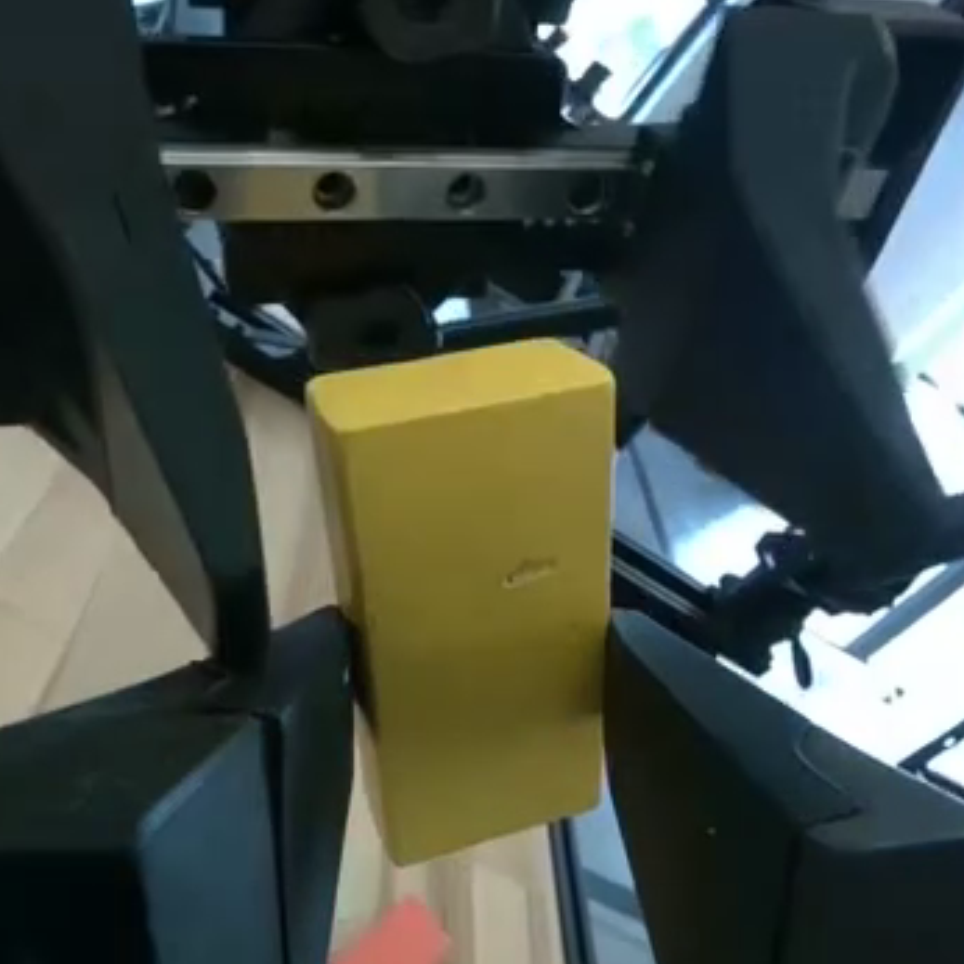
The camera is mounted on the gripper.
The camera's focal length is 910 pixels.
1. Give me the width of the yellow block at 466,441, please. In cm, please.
Around 2.8 centimetres, I'd say.
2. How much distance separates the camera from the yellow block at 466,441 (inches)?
It's roughly 3.3 inches from the lens.
